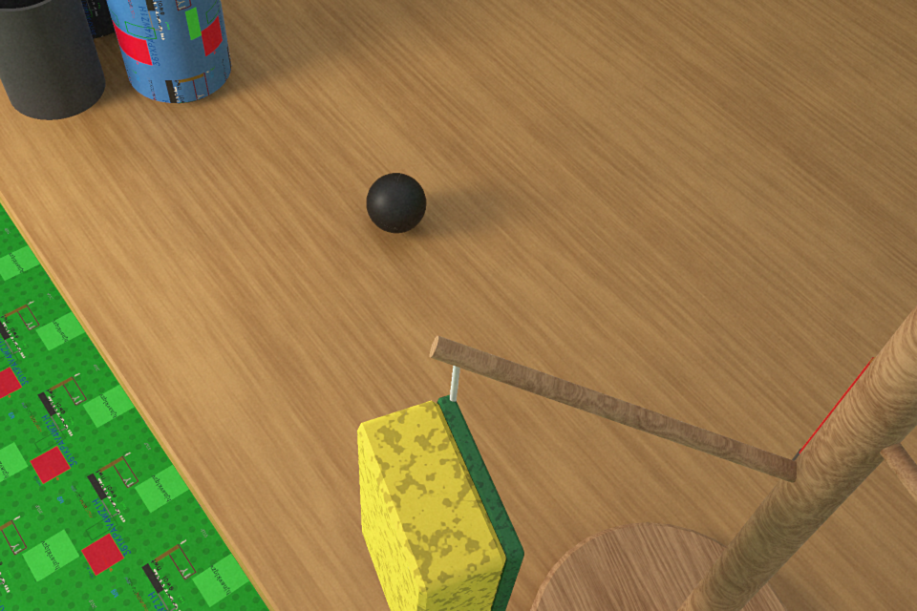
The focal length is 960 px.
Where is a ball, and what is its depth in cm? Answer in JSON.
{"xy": [395, 202], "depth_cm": 66.0}
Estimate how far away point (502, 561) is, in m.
0.30
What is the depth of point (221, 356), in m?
0.62
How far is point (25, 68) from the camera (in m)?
0.69
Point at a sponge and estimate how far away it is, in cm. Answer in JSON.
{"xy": [434, 513], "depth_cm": 30.6}
